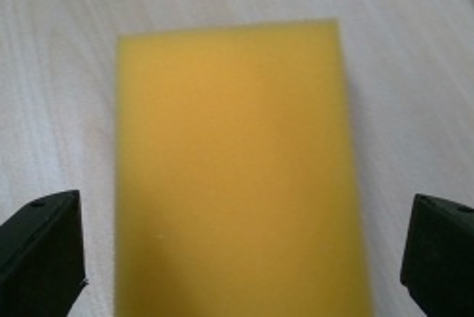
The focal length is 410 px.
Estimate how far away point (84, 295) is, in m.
0.145
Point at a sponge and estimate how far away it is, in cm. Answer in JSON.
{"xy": [241, 211], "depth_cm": 11.7}
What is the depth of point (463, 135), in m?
0.144
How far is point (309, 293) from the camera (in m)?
0.112
